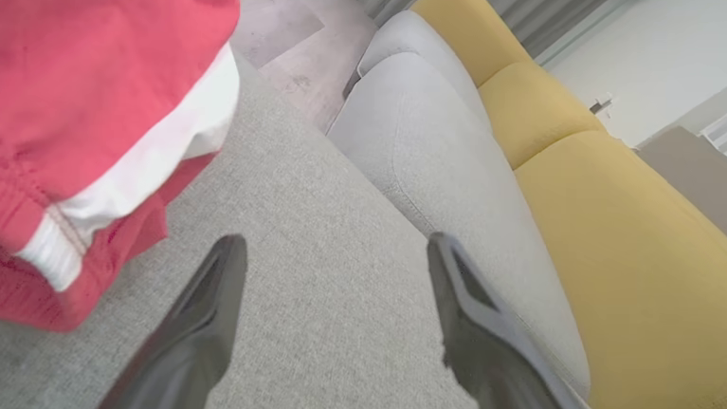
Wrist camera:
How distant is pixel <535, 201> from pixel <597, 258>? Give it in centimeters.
39.8 cm
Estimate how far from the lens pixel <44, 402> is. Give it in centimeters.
13.5 cm
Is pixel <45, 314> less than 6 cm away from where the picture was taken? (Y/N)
N
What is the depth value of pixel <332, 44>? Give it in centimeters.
220.5 cm
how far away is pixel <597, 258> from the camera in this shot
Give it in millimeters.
1108 mm
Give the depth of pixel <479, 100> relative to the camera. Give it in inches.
83.2 in
